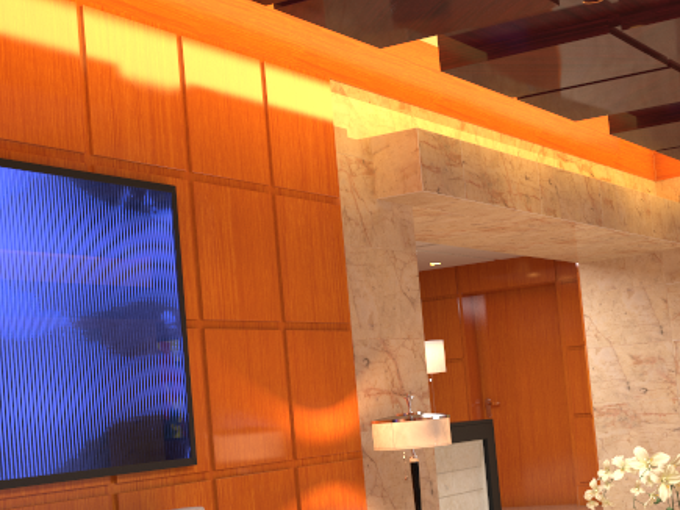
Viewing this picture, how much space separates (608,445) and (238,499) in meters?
8.11

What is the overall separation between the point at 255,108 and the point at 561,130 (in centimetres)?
500

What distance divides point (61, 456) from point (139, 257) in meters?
1.15

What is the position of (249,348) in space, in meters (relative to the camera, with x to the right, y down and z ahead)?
(-0.51, 0.52, 7.72)

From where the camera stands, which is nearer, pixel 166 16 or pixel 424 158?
pixel 166 16

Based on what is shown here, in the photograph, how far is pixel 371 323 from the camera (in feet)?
29.6

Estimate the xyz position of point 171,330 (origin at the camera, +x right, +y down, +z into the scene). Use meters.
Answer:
(-0.86, 0.39, 7.05)

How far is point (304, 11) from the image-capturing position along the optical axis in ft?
22.2

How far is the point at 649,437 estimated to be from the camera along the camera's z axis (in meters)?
14.5

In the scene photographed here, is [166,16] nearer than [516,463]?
Yes

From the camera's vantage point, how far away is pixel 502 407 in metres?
17.2

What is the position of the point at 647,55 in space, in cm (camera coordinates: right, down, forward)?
(183, -118, 826)

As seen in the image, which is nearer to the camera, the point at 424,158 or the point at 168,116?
the point at 168,116

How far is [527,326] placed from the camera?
1712 cm

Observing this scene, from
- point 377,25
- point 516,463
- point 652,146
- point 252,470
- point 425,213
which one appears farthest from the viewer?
point 516,463

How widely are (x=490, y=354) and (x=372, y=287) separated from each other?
8480mm

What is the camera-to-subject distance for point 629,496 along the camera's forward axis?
14.6 m

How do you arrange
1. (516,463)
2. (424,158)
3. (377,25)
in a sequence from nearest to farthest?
(377,25) < (424,158) < (516,463)

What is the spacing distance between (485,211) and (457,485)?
3.87 m

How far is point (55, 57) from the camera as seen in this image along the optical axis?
6.66 m

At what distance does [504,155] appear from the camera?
10.4 metres

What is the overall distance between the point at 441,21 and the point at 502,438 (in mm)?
10764

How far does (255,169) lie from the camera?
316 inches
